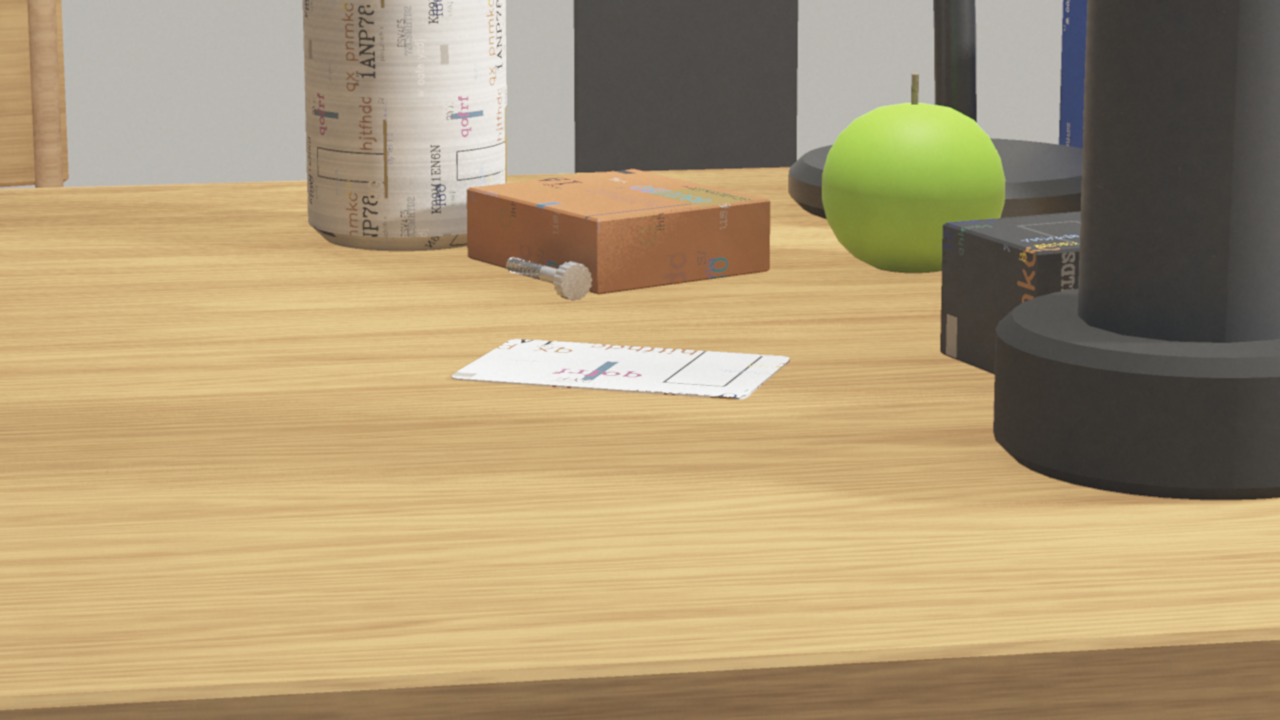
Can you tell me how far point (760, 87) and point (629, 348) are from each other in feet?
10.600

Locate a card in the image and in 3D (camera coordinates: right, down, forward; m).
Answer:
(624, 369), at (-0.004, 0.003, 0.860)

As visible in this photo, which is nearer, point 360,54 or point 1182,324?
point 1182,324

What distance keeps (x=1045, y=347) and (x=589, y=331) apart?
0.212 m

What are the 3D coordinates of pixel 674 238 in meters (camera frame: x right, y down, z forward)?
(0.011, -0.040, 0.984)

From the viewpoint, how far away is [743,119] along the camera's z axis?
4099 millimetres

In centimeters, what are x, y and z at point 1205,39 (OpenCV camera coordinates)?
(13.4, -7.6, 71.8)

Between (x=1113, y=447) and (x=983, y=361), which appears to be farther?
(x=983, y=361)

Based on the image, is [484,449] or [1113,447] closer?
[1113,447]

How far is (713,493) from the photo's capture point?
731 mm

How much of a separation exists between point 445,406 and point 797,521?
0.147m

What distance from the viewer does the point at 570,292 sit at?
37.77 inches

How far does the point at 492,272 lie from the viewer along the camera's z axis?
39.72 inches

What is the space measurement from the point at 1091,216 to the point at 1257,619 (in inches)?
5.83

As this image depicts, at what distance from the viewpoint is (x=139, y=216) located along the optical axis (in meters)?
1.117

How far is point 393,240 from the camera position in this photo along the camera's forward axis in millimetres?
1041

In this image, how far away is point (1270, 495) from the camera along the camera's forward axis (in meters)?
0.724

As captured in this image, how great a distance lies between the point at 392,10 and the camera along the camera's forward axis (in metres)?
1.023
